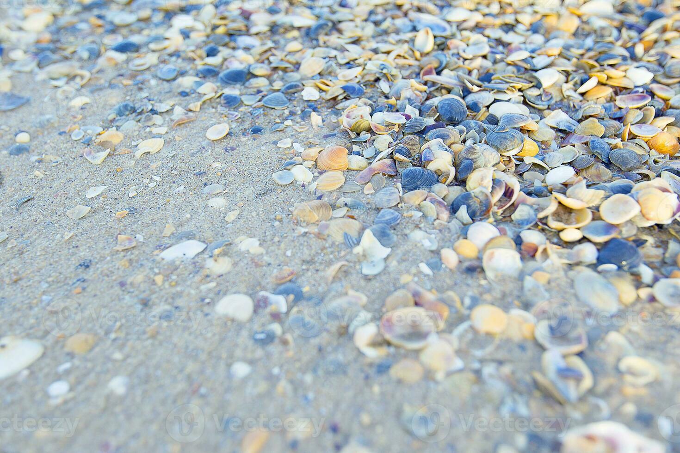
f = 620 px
farther item, the seashell at x=410, y=327 vs the white seashell at x=183, y=250: The white seashell
the white seashell at x=183, y=250 real-world length: 2.2cm
real length of the seashell at x=410, y=327: 2.4cm
